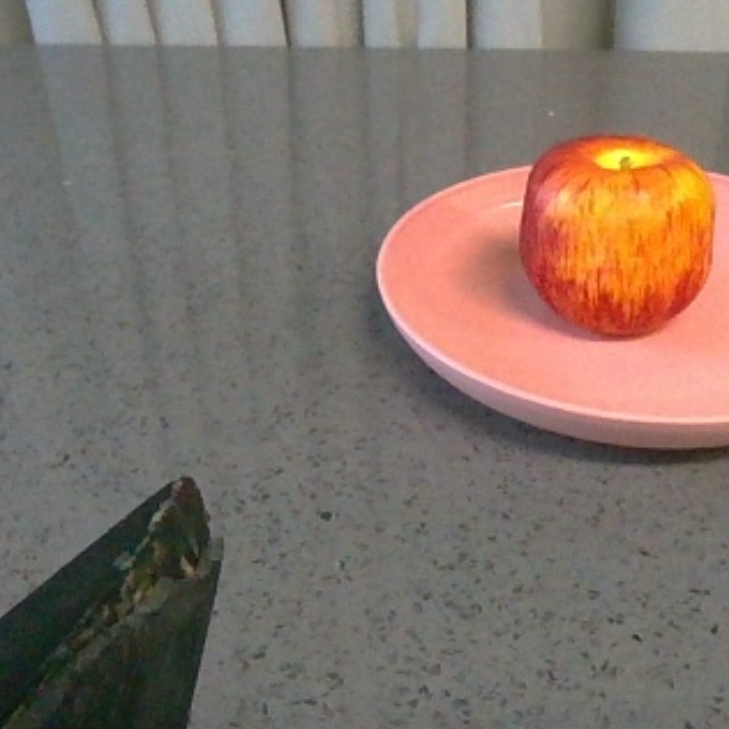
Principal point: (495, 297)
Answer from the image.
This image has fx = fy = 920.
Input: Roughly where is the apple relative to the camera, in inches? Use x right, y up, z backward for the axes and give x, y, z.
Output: (1.6, 0.8, -12.0)
